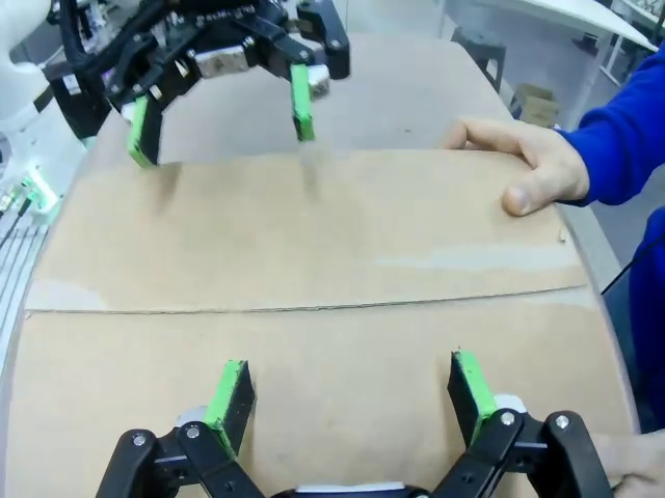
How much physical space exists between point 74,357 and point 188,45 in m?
0.189

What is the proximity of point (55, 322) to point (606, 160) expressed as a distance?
0.376 metres

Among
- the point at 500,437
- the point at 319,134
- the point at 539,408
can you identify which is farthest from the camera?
the point at 319,134

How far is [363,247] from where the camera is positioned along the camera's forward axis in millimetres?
196

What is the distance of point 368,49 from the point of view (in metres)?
0.556

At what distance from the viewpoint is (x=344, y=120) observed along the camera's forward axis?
0.437m

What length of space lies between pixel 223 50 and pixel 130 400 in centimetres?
19.4

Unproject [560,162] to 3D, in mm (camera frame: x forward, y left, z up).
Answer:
(206, -150, 64)

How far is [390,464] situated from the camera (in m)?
0.135

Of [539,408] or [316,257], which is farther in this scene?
[316,257]

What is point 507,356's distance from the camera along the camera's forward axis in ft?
0.508

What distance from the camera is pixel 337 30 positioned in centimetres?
18.9

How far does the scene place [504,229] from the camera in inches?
7.84

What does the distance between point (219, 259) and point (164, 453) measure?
12.3 cm

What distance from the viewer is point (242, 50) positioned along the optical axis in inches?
7.50

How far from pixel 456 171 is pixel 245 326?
6.20 inches

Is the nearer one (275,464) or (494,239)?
(275,464)

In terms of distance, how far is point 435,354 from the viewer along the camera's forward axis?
0.162m

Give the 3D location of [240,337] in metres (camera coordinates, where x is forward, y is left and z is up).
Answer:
(0.171, 0.040, -0.036)

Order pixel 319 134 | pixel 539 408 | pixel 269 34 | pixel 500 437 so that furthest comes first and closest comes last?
1. pixel 319 134
2. pixel 269 34
3. pixel 539 408
4. pixel 500 437

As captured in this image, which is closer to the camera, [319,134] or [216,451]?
[216,451]

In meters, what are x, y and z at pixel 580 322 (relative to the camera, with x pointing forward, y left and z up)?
(0.163, -0.130, -0.031)

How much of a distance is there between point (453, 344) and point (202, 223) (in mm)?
151
